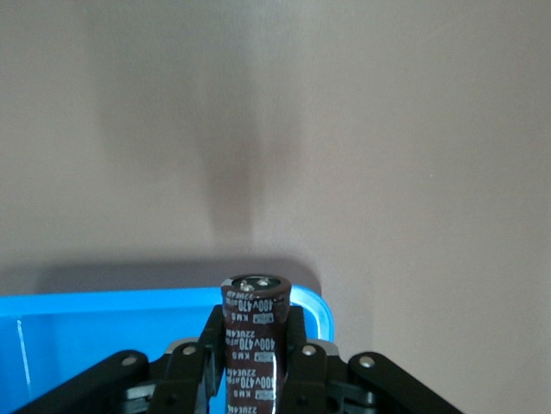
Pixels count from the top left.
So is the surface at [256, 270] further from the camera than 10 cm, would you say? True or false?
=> true
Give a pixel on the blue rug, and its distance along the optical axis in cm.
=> not visible
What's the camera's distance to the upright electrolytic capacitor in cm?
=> 13.1
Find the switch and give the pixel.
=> switch not found
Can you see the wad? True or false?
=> false
